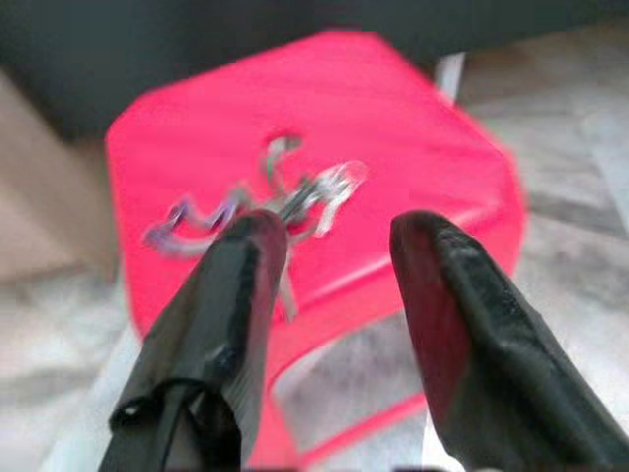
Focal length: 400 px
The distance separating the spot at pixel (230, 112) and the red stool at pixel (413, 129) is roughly 15.0 centimeters.
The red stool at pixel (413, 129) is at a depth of 29.0 centimeters.
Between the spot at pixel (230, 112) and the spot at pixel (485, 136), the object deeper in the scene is the spot at pixel (230, 112).
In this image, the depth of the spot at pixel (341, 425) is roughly 57.8 centimeters.
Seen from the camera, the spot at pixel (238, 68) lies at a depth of 38.0 centimeters.
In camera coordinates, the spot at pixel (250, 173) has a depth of 27.8 centimeters.
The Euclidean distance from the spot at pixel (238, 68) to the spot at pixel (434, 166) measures 22.4 centimeters.
